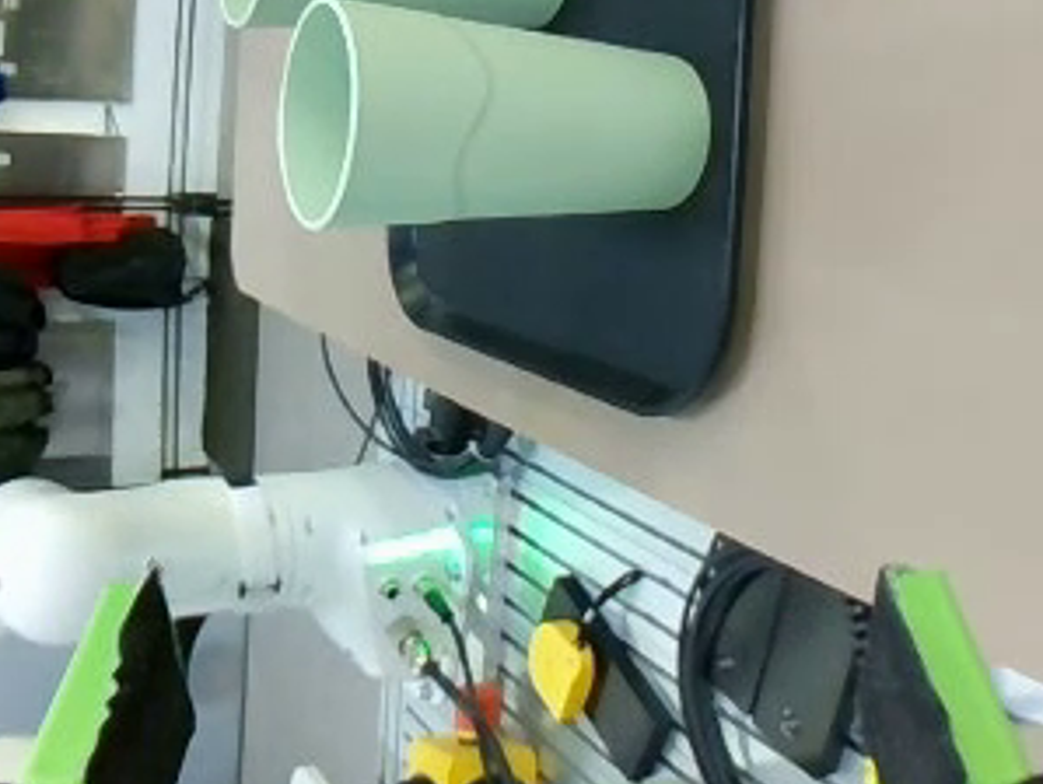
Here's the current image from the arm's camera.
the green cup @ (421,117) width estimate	2.8 inches
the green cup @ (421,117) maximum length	6.8 inches
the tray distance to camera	22.6 inches
